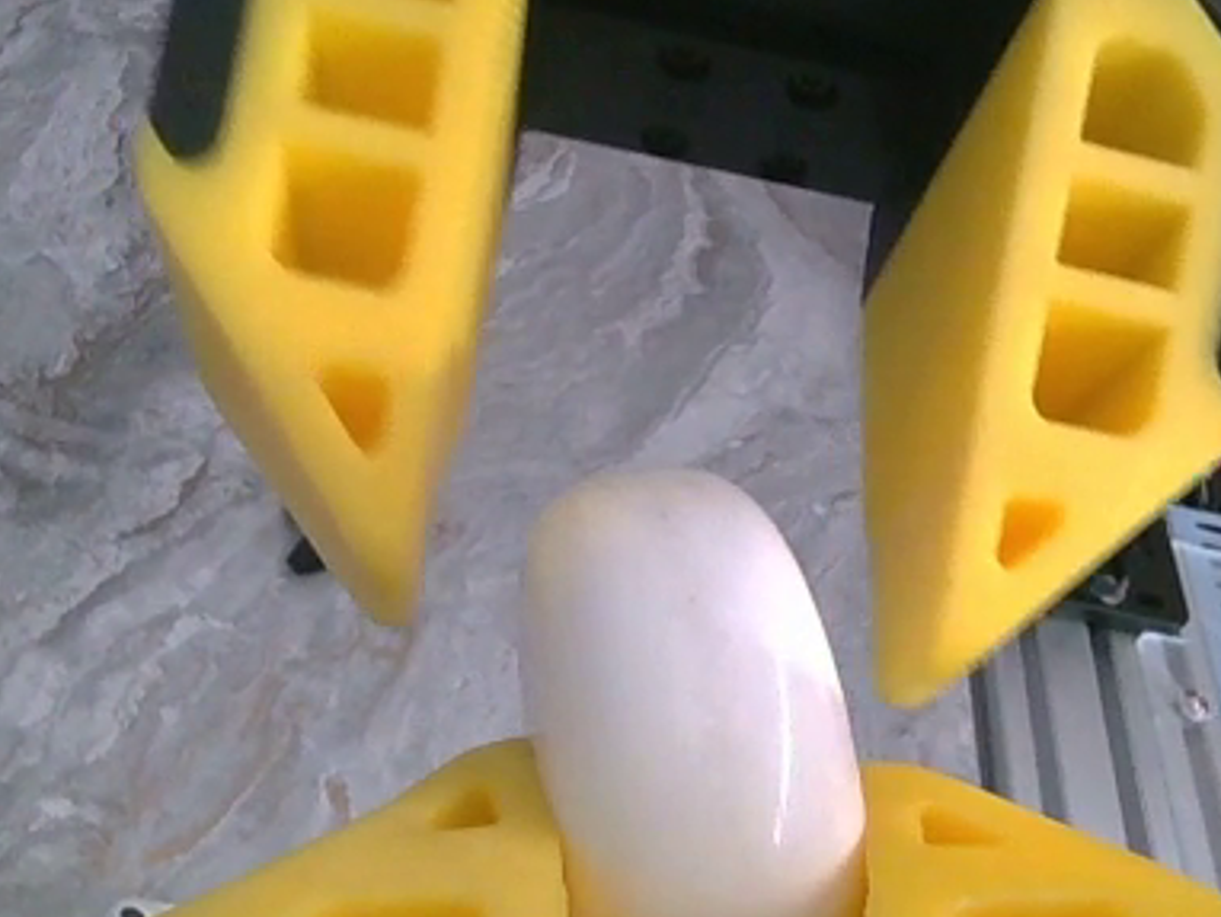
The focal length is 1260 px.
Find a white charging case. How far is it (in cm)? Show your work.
Position in the image: (685, 659)
Edge pixels: (558, 826), (862, 781)
Apparent size = √((862 - 558)² + (826 - 781)²) = 307 px
True size ≈ 1.9 cm
Depth = focal length × true size / apparent size = 1260 × 1.9 / 307 = 7.8 cm
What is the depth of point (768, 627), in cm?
7.9
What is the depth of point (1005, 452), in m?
0.099
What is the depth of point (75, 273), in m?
0.454
